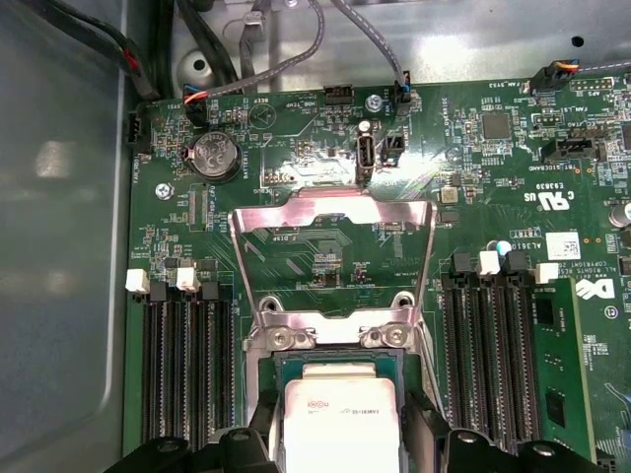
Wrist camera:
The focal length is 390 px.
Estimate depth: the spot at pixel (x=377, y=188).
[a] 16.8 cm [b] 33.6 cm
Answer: a
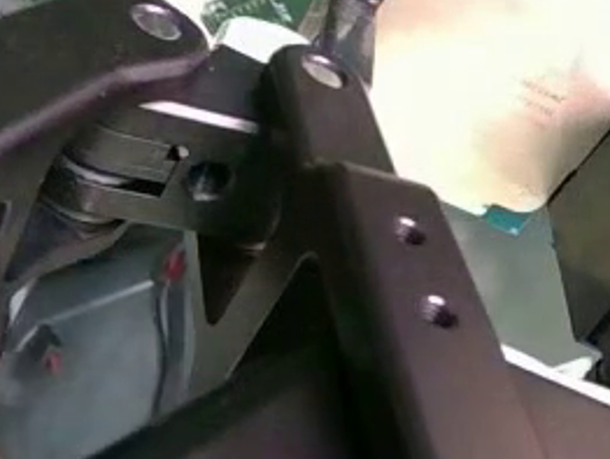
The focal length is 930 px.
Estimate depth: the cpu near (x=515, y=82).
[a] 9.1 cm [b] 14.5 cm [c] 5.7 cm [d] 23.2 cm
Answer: b
